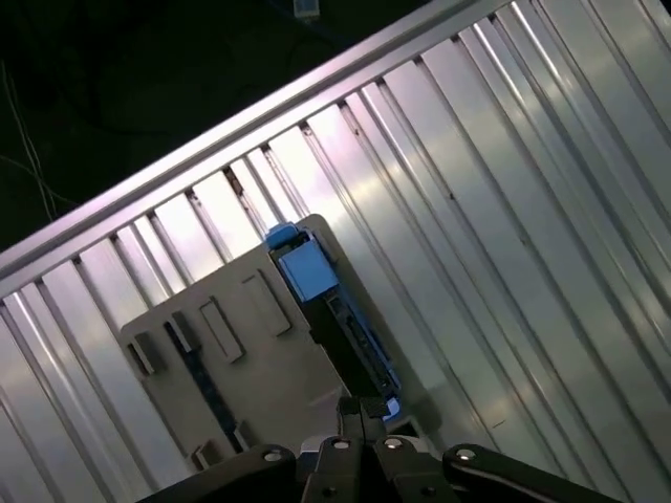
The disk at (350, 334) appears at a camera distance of 0.22m.
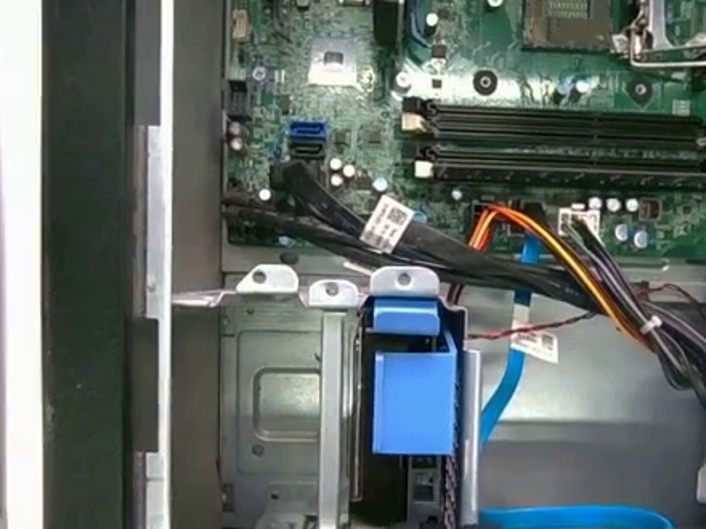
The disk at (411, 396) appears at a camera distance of 0.16m.
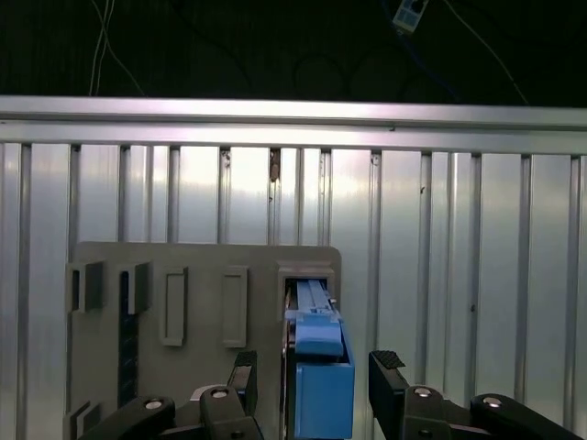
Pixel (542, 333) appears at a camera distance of 0.29m.
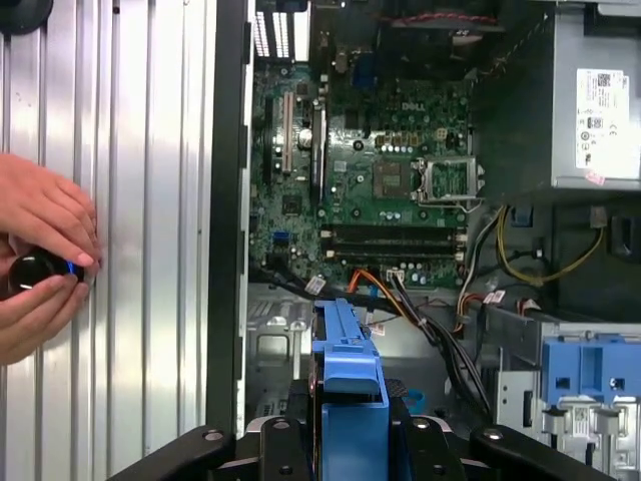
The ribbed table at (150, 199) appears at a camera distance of 0.45m.
